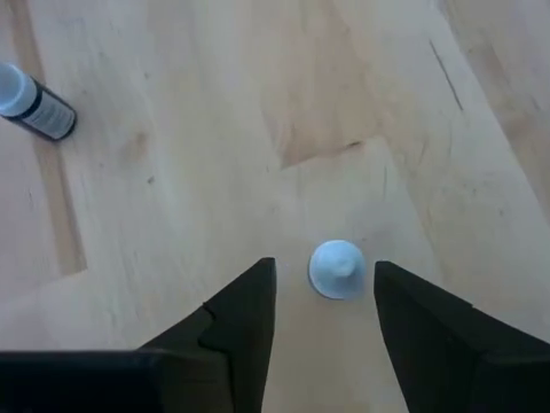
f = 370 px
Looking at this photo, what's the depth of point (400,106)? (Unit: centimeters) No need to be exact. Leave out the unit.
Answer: 15
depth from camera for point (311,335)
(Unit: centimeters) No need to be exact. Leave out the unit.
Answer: 14
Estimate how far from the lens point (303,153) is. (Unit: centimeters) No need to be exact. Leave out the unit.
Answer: 15
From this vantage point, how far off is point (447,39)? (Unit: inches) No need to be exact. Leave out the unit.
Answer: 6
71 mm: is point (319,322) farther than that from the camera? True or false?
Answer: true
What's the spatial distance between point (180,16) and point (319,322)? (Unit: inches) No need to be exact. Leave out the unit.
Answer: 6
